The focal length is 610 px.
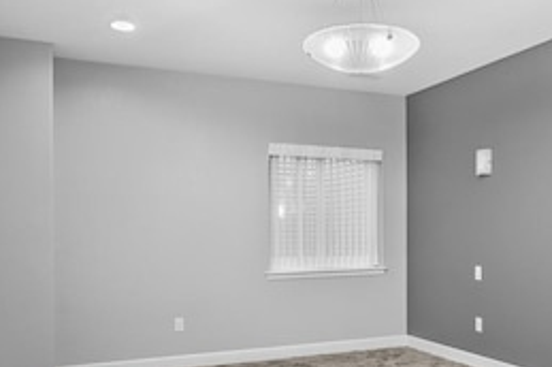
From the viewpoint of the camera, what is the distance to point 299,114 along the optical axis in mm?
5891

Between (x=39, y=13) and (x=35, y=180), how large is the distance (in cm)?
120

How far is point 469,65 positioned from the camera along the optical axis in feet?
17.1

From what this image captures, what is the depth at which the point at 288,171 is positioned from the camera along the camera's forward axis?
5.81 m

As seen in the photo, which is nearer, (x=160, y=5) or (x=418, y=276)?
(x=160, y=5)

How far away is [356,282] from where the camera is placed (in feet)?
19.5

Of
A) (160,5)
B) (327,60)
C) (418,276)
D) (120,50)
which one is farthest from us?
(418,276)

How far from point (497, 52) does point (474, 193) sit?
3.93ft

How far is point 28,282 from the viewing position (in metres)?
4.62

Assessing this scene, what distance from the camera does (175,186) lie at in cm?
542

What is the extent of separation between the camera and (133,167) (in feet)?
17.4

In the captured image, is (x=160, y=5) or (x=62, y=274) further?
(x=62, y=274)

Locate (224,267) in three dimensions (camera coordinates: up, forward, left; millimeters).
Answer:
(-778, 5500, 443)

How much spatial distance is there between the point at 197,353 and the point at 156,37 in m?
2.65

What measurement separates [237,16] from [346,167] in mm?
2296

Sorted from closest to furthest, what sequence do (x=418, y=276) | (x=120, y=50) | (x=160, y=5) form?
(x=160, y=5) < (x=120, y=50) < (x=418, y=276)

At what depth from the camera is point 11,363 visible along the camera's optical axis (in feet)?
14.8

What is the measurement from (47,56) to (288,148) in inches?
84.6

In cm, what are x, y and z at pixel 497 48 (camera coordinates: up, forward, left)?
(104, 471, -174)

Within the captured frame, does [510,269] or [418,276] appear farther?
[418,276]

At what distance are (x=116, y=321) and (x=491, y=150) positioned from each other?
346 centimetres

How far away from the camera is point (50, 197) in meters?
4.72

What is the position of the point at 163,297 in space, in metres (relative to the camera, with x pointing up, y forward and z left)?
(-1.00, 5.29, 0.96)
